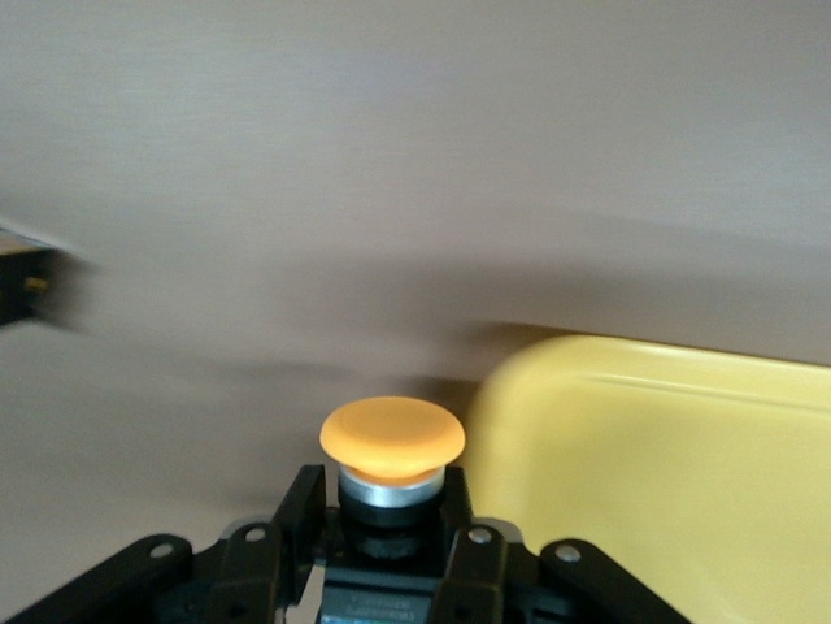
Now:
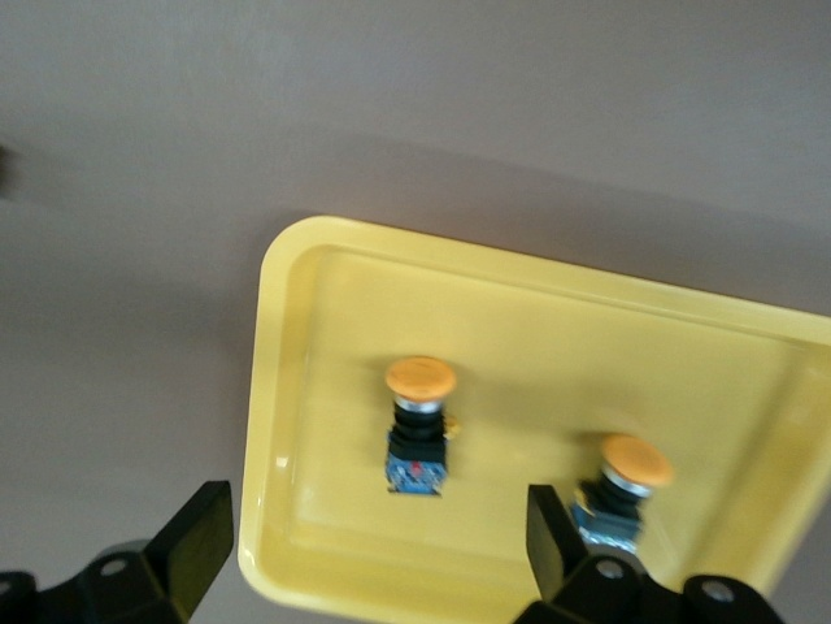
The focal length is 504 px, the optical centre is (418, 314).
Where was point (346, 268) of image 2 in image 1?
[598, 398]
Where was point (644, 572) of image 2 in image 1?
on the gripper
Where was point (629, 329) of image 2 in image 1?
out of view
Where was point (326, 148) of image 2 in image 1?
[577, 231]
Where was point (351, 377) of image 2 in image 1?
hidden
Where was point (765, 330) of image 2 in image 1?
out of view
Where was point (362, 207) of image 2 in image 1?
[625, 310]
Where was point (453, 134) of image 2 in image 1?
[759, 202]
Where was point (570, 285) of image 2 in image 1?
out of view
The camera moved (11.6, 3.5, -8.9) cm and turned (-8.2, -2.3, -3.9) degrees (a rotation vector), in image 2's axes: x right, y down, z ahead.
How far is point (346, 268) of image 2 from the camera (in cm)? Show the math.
Same point in image 1: (598, 398)
Lens distortion: small
Corrected for the turn = (598, 398) rotated by (8.2, 2.3, 3.9) degrees = (614, 339)
Disparity in x = 614 - 346 = 268 px
Pixels from centre = 614 - 418 = 196 px
Depth = (focal length × move right - pixels from centre × move ahead) / disparity = (504 × 11.6 - 196 × (-8.9)) / 268 = (5846.4 - (-1744.4)) / 268 = 7590.8 / 268 = 28.3 cm
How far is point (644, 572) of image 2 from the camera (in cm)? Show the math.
Same point in image 1: it moves with the camera, so can't triangulate
Estimated depth ≈ 10.6 cm
